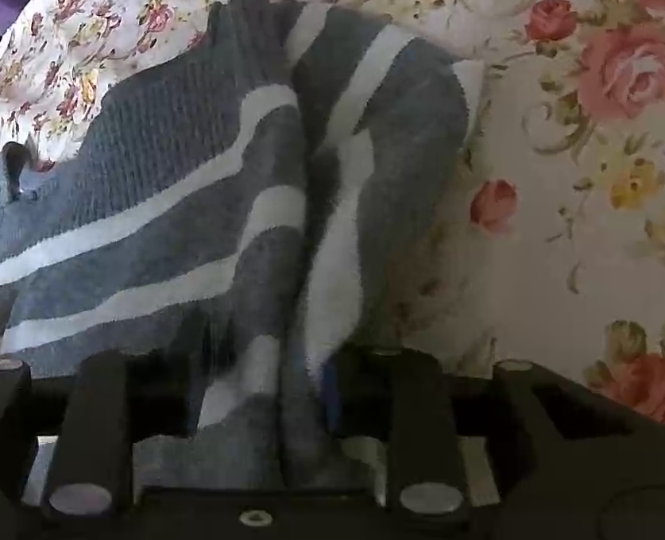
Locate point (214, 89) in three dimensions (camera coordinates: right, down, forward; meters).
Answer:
(-0.038, -0.059, 0.186)

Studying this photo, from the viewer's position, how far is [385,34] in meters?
0.16

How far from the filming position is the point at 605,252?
0.12 meters

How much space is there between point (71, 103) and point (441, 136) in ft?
0.90

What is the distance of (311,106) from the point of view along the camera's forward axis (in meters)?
0.16

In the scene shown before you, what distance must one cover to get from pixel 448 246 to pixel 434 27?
2.69 inches

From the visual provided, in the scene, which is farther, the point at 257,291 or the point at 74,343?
the point at 74,343

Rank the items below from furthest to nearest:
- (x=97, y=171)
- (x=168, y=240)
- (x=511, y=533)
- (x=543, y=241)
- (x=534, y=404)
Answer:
1. (x=97, y=171)
2. (x=168, y=240)
3. (x=543, y=241)
4. (x=534, y=404)
5. (x=511, y=533)

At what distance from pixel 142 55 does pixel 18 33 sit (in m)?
0.30

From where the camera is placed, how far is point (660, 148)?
0.11 metres

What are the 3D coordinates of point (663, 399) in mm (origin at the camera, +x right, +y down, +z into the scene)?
(64, 26, 100)

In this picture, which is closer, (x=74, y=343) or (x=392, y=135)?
(x=392, y=135)

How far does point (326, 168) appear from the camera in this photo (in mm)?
144

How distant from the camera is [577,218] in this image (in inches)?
4.79

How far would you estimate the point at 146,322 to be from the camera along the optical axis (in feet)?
0.52

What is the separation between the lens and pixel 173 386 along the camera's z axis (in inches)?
3.61

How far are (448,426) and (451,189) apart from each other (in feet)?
0.24

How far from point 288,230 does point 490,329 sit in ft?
0.17

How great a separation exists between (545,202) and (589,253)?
0.02 m

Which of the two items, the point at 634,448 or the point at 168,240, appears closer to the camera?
the point at 634,448

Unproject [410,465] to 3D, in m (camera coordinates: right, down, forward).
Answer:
(0.010, 0.023, 0.068)

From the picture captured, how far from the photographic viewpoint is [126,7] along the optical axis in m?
0.33

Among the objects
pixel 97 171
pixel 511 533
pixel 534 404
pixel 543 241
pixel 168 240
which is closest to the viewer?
pixel 511 533
